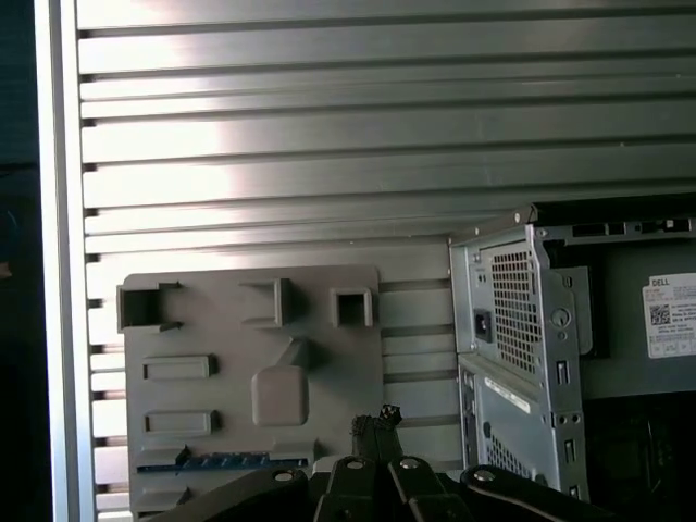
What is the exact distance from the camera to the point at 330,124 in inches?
14.89

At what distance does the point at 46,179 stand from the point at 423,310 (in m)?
0.347

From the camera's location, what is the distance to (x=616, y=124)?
38.3 cm

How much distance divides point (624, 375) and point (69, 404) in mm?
415

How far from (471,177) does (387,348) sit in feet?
0.548

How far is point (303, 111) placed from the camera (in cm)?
37.8

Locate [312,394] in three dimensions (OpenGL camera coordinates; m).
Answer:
(-0.029, -0.108, -0.365)

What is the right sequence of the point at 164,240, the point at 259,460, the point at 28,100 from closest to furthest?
the point at 259,460
the point at 164,240
the point at 28,100

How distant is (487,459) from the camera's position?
30.5 centimetres

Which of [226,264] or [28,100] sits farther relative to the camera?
[28,100]

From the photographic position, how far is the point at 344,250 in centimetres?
37.5

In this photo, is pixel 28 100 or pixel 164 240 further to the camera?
pixel 28 100

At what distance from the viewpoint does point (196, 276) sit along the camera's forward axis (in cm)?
36.5

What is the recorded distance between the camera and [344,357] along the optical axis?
1.202 ft

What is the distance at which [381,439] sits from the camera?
5.80 inches

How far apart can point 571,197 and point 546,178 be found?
1.09 inches

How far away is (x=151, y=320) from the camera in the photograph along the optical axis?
360 mm

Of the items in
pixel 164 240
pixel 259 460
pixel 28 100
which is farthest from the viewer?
pixel 28 100

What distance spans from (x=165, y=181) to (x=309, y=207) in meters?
0.127

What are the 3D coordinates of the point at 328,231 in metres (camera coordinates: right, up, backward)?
(-0.015, 0.031, -0.376)

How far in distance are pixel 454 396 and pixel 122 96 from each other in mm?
392

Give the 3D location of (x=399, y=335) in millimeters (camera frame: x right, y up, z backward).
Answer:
(46, -60, -375)
